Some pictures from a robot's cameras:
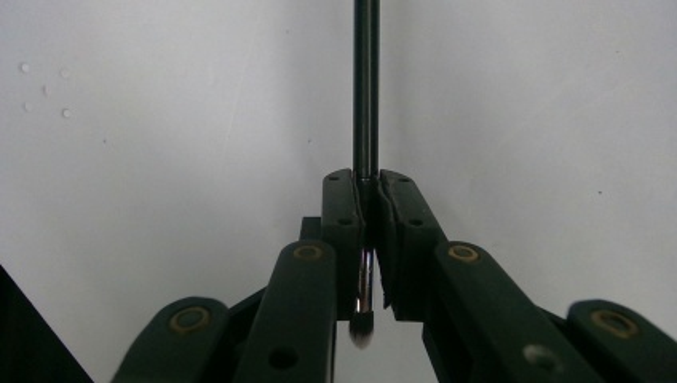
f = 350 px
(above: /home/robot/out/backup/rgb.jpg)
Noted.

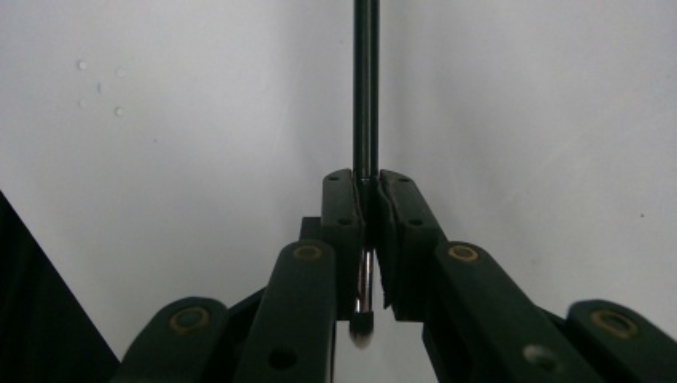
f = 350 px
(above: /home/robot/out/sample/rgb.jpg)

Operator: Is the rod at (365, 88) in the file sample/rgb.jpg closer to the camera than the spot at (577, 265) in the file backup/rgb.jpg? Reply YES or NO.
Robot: YES
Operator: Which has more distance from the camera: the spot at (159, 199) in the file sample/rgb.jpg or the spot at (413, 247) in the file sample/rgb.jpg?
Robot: the spot at (159, 199) in the file sample/rgb.jpg
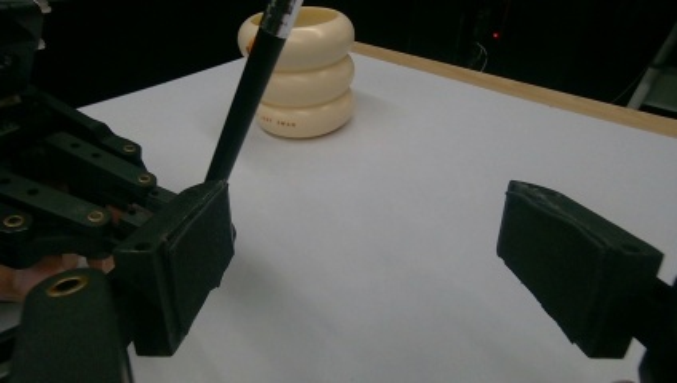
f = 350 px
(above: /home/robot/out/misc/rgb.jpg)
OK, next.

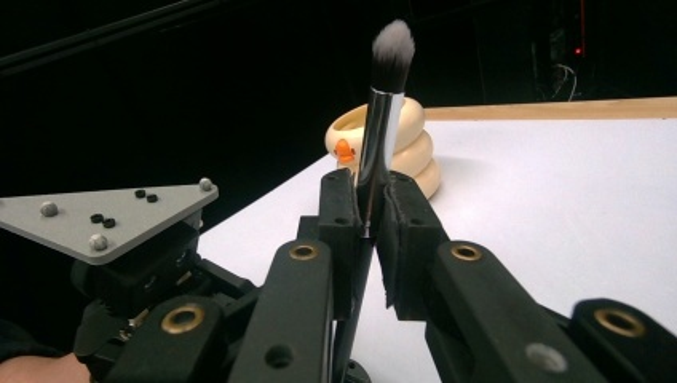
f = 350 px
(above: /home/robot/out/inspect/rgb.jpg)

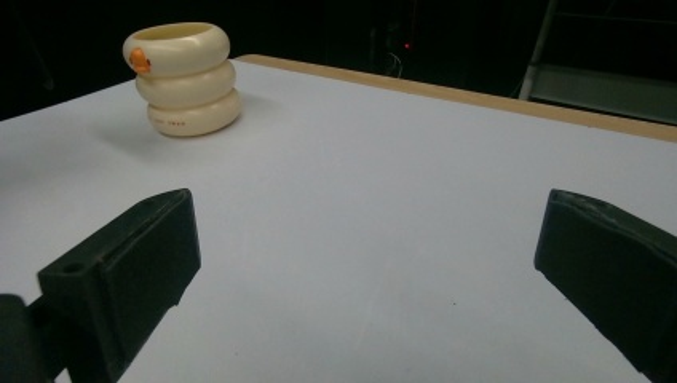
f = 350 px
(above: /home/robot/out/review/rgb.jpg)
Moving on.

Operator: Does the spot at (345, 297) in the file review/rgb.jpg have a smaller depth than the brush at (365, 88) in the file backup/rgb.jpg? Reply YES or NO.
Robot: NO
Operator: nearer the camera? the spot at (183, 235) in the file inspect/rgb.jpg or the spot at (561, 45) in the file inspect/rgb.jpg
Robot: the spot at (183, 235) in the file inspect/rgb.jpg
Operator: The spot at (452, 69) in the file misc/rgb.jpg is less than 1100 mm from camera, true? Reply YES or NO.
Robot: YES
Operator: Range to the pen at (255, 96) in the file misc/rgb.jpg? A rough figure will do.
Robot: about 96 mm
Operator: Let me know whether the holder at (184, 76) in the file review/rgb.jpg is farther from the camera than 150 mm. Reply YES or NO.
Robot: YES
